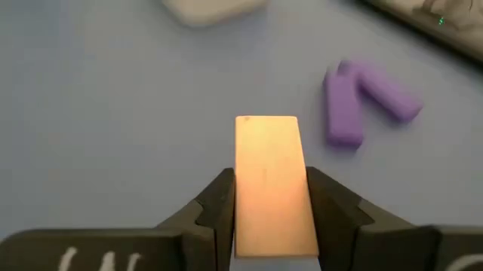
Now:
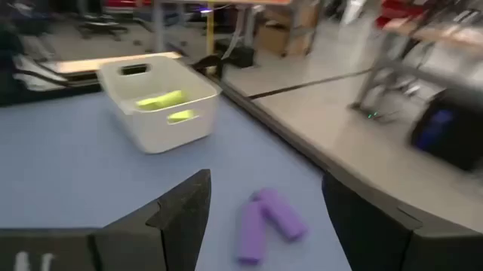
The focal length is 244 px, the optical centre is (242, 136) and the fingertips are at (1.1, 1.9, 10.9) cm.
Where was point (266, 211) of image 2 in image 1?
[362, 86]
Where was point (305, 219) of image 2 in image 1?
[416, 97]
